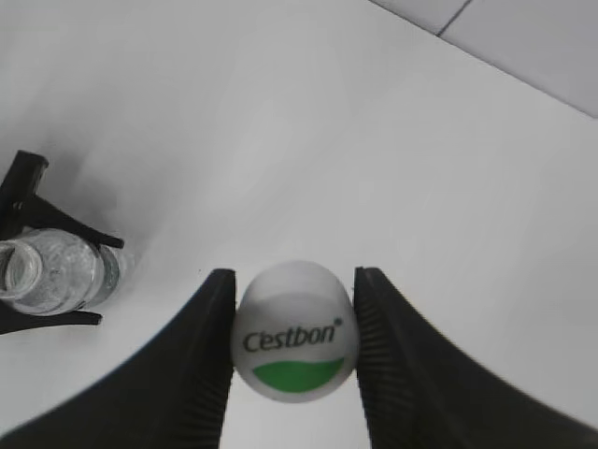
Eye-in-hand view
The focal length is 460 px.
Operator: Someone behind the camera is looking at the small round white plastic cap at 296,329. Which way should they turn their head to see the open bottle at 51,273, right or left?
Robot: left
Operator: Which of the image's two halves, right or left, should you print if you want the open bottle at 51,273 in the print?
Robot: left
